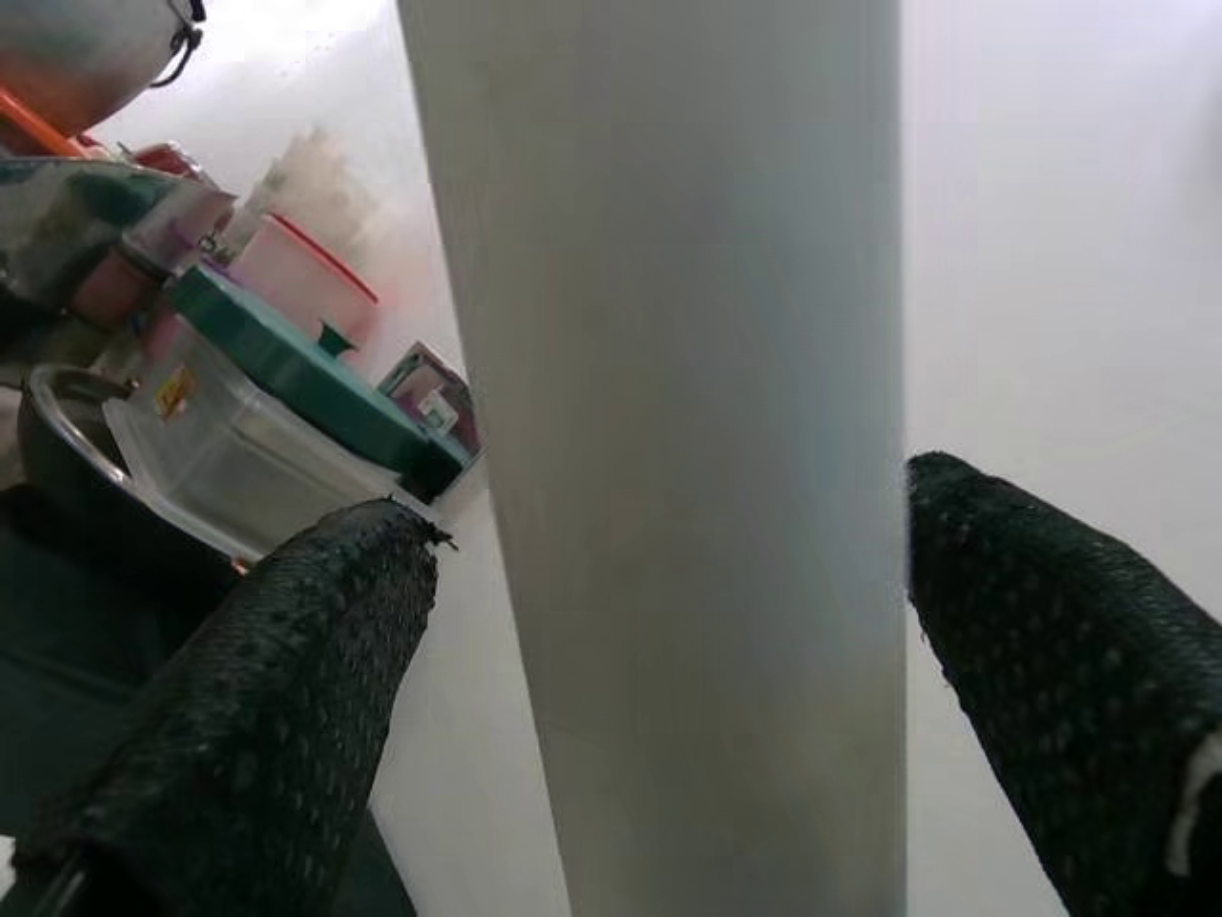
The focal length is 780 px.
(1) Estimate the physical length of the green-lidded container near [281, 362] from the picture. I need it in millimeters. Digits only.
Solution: 299
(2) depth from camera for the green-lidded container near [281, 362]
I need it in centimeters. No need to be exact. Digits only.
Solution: 68
